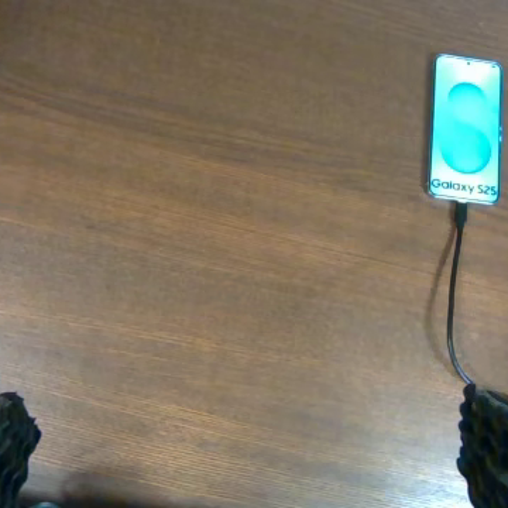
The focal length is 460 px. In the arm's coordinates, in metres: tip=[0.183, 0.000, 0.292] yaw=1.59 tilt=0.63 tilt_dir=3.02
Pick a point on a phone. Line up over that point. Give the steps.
Phone: at (467, 129)
Spot straight below the gripper: (212, 351)
Error right in the image ≈ 0.241 m
Error up in the image ≈ 0.212 m
Image right, in the arm's axes = (cos(yaw), sin(yaw)) = (cos(1.59), sin(1.59)) = (-0.019, 1.000)
Image up, in the arm's axes = (-sin(yaw), cos(yaw)) = (-1.000, -0.019)
Move = error right × image right + error up × image up = 0.241 × (-0.019, 1.000) + 0.212 × (-1.000, -0.019) = (-0.217, 0.237) m
Target = tip + move = (0.183, 0.000) + (-0.217, 0.237) = (-0.034, 0.237) m
Distance to move = √((-0.217)² + 0.237²) = 0.321 m
Lined up to begin with (within 0.02 m)? 0.321 ≥ 0.02, so no
